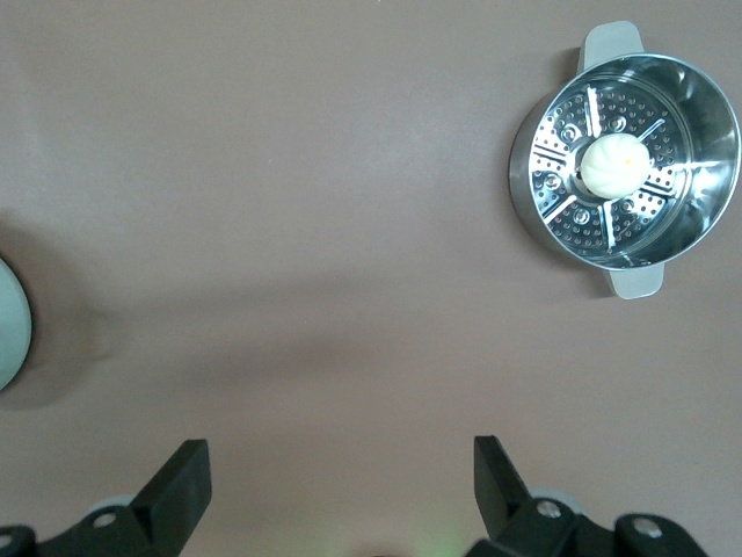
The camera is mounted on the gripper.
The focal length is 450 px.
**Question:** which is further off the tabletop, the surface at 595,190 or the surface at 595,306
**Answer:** the surface at 595,190

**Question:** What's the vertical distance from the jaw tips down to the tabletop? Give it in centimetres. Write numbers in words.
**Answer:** forty-four centimetres

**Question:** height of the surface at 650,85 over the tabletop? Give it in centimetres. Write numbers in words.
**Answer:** two centimetres

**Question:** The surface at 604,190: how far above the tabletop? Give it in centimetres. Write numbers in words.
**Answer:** three centimetres

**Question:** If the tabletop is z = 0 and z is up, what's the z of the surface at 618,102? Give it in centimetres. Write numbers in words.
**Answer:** zero centimetres

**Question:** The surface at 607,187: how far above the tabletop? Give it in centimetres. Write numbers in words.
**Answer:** three centimetres

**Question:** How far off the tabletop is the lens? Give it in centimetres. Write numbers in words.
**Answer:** fifty-nine centimetres

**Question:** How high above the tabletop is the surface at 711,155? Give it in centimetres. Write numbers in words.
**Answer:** three centimetres

